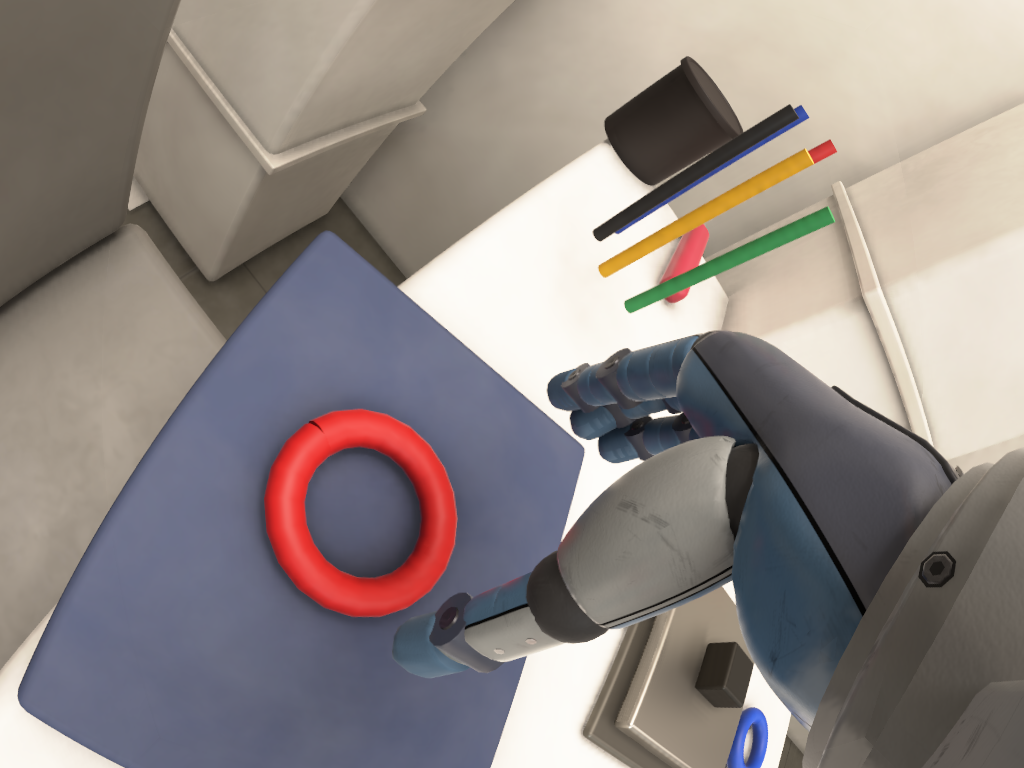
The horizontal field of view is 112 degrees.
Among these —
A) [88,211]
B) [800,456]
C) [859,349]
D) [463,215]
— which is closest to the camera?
[800,456]

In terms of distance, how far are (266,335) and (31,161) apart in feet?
0.819

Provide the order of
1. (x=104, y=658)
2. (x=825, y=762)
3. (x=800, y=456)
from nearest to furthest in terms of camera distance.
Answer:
1. (x=825, y=762)
2. (x=800, y=456)
3. (x=104, y=658)

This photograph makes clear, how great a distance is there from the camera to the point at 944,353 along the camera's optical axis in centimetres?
40.1

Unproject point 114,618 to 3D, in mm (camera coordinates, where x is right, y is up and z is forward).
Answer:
(-134, -79, 128)

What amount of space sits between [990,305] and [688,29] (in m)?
0.632

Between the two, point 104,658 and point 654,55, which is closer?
point 104,658

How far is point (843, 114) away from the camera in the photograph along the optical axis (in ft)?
2.130

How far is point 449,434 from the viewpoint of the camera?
0.823 feet

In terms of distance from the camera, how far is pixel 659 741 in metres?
0.276

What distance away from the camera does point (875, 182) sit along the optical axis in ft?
1.950

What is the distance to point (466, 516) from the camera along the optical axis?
0.794ft

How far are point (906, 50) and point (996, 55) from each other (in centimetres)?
16.7

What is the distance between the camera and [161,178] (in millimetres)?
813

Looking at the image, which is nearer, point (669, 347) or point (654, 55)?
point (669, 347)

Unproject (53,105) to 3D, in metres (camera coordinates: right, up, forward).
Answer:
(-0.281, 0.170, 0.199)

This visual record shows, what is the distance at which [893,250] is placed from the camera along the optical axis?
17.32 inches

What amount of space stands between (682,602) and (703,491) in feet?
0.069

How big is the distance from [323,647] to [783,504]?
0.590ft

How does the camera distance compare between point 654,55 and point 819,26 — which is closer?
point 819,26

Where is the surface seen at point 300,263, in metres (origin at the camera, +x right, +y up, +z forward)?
(-0.098, 0.056, 0.224)

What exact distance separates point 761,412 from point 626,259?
25.8cm

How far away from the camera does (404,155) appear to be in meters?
1.088
